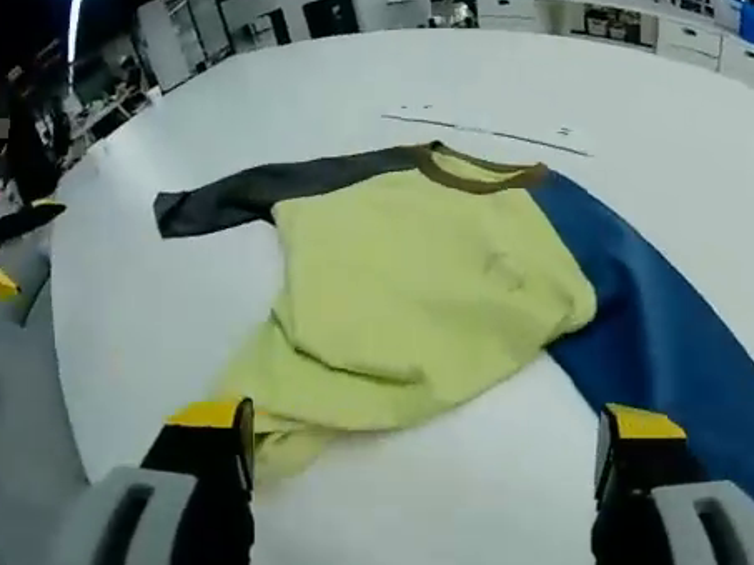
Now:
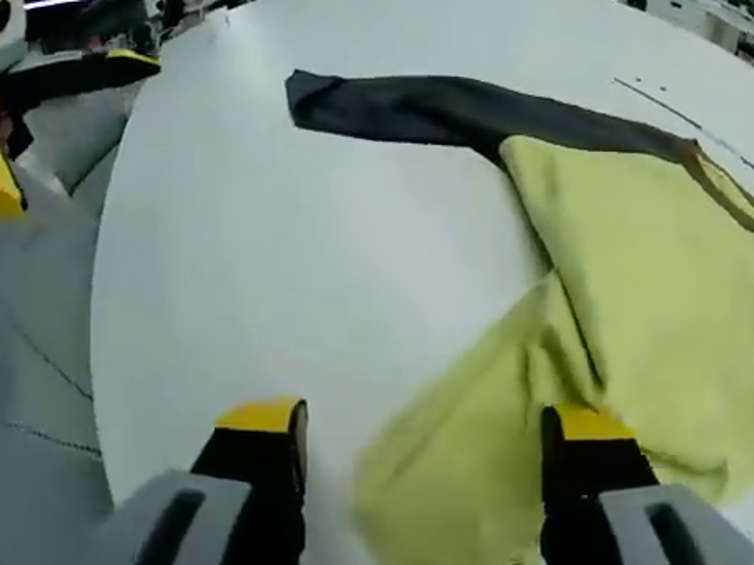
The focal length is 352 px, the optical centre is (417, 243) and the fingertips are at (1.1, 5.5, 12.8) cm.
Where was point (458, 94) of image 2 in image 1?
[259, 180]
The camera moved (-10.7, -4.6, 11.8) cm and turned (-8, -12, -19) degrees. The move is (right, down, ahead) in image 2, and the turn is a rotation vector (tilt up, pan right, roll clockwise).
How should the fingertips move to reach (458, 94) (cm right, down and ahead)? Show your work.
In image 1: (259, 180)
Lens distortion: too large to triangulate
Depth: about 30.5 cm
Right of the camera: about 3.8 cm
Down from the camera: about -13.9 cm
Offset = (right, down, depth) - fingertips = (3.8, -13.9, 30.5) - (1.1, 5.5, 12.8) = (2.7, -19.4, 17.7) cm
Between the fingers? no
